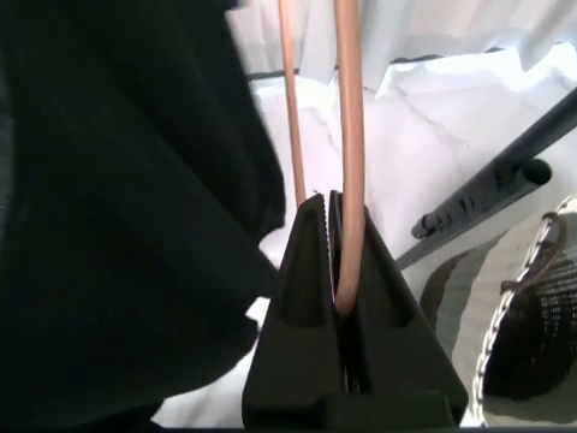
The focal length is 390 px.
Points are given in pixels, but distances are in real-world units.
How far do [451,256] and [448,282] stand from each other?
0.186 metres

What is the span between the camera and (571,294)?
86.8 centimetres

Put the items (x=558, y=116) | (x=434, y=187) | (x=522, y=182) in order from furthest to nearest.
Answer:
(x=434, y=187)
(x=522, y=182)
(x=558, y=116)

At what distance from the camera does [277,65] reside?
44.26 inches

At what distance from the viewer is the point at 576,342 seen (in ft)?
2.683

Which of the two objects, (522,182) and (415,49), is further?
(415,49)

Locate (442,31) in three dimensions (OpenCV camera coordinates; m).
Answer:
(0.425, -0.508, 1.057)

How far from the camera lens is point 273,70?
1135 mm

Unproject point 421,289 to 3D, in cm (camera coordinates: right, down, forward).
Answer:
(34.3, 18.8, 99.8)

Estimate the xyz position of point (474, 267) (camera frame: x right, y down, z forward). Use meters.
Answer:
(0.353, 0.097, 0.732)

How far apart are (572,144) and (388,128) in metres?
0.532

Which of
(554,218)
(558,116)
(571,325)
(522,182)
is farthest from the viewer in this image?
(571,325)

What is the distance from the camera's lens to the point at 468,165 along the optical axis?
1096 mm

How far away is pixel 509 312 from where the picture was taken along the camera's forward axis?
0.939 m

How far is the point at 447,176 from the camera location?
1.090m

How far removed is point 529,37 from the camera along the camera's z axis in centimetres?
108.5

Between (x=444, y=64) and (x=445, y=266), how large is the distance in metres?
0.627

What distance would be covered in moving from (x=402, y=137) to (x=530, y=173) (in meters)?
0.838

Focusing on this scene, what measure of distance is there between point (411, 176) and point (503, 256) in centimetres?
48.7

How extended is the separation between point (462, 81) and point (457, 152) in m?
0.231

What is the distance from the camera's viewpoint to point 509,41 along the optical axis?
1121mm

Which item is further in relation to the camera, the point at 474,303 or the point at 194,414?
the point at 194,414

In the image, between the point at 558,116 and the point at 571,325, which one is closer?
the point at 558,116
